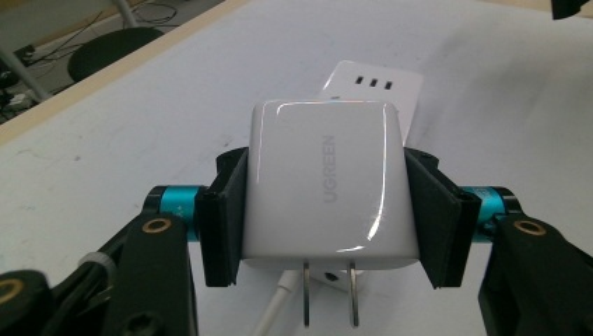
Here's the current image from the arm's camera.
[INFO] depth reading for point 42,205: 26.3 centimeters
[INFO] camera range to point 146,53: 42.6 centimeters
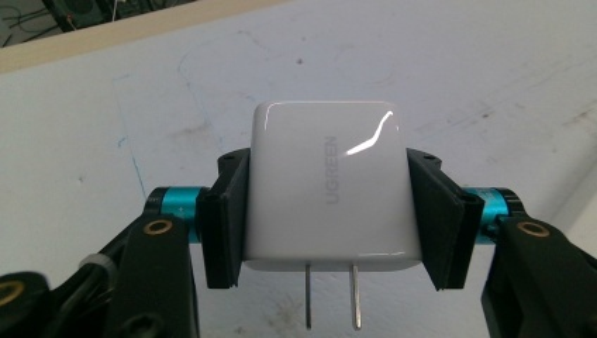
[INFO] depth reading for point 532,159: 20.4 centimeters
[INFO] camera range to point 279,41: 27.5 centimeters
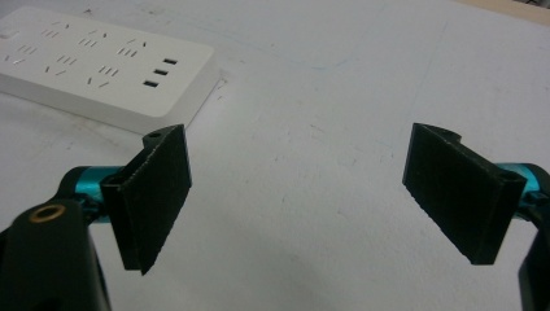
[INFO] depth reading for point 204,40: 29.5 centimeters
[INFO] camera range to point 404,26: 30.8 centimeters
